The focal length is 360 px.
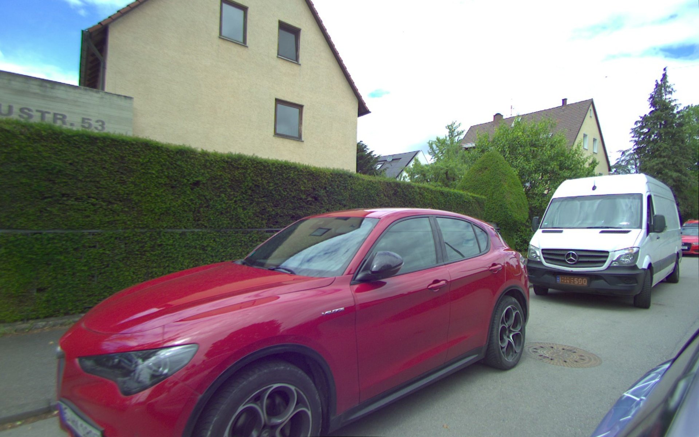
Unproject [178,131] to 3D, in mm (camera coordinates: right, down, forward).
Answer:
(-5160, -2488, 11244)

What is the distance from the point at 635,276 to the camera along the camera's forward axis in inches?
240

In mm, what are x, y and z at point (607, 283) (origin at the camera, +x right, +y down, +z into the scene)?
(4558, 1160, 6280)

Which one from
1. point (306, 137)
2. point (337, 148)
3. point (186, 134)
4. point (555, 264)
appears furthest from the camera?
point (337, 148)

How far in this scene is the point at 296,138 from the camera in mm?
13713

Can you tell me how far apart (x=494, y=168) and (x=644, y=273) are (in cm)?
693

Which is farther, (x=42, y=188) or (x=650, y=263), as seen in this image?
(x=650, y=263)

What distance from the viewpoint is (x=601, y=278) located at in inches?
249

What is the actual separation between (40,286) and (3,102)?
6762 mm

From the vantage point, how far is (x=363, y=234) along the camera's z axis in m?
2.79

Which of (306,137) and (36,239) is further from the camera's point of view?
(306,137)

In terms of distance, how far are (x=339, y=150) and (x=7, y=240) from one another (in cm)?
1178

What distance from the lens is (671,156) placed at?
29056 mm

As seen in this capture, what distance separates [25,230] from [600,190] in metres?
9.74

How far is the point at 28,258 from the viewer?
4289mm

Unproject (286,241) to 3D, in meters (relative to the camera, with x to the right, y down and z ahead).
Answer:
(-0.61, 0.27, 3.79)

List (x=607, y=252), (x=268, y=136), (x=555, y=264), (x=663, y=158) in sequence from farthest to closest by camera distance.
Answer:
(x=663, y=158) > (x=268, y=136) > (x=555, y=264) > (x=607, y=252)

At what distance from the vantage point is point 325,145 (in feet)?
47.8

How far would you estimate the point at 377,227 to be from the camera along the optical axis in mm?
2853

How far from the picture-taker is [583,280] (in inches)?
255

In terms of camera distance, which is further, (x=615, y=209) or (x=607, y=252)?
(x=615, y=209)

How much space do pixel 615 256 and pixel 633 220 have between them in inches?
48.2

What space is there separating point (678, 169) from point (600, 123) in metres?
6.72
